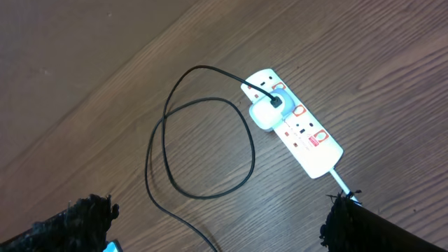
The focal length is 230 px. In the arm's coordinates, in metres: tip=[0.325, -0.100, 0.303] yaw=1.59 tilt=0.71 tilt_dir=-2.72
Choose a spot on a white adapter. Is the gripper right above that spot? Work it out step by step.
White adapter: pixel (264, 114)
Where the gripper would land: (282, 183)
Error right in the image ≈ -0.018 m
Error up in the image ≈ 0.108 m
Image right, in the arm's axes = (cos(yaw), sin(yaw)) = (cos(1.59), sin(1.59)) = (-0.019, 1.000)
Image up, in the arm's axes = (-sin(yaw), cos(yaw)) = (-1.000, -0.019)
Move = error right * image right + error up * image up = -0.018 * (-0.019, 1.000) + 0.108 * (-1.000, -0.019) = (-0.108, -0.020) m
Goal = tip + move = (0.325, -0.100) + (-0.108, -0.020) = (0.217, -0.120) m
Length of the move = sqrt((-0.108)^2 + (-0.020)^2) = 0.110 m
Lined up (within 0.02 m)? 0.110 >= 0.02, so no
